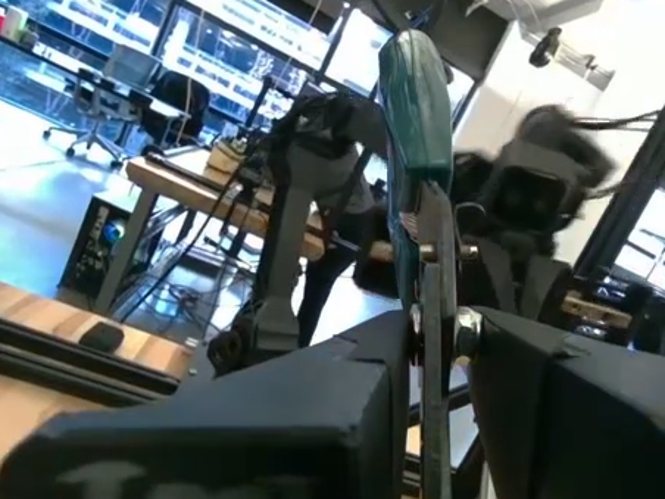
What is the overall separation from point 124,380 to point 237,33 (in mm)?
4341

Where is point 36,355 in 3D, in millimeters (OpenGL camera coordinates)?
(-352, -127, -612)

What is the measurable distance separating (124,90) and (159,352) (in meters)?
4.034

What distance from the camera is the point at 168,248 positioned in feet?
9.605

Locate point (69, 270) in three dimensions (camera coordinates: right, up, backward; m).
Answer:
(-1.252, -0.100, -2.446)

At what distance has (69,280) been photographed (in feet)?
8.034

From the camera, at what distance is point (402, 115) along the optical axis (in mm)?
111

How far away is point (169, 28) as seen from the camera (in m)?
4.354

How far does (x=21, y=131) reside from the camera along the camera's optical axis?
438.0 cm

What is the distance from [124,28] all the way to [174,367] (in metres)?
4.442

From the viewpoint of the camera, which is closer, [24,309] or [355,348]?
[355,348]

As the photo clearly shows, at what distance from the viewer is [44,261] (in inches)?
102.07

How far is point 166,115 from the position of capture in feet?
13.735

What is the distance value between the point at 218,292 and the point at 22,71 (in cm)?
297.6

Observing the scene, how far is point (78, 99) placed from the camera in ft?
13.932

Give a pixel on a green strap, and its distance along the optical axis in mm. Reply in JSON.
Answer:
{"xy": [412, 100], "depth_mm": 111}

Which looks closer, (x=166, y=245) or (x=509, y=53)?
(x=166, y=245)

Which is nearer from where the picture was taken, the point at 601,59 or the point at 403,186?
the point at 403,186
